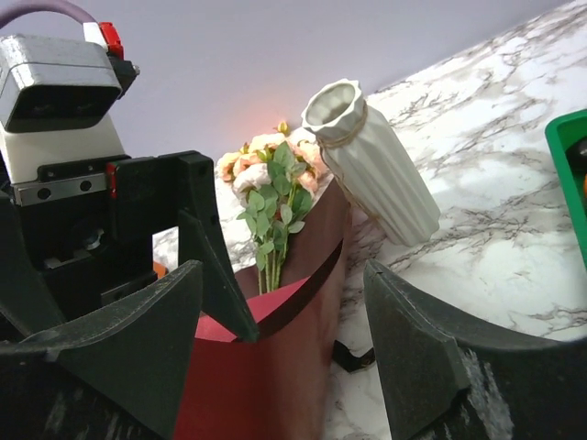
the surface at (381,29) or the surface at (105,293) in front ... The surface at (105,293).
farthest of the surface at (266,168) and the surface at (82,154) ... The surface at (266,168).
the surface at (540,251) distance to camera ... 405 mm.
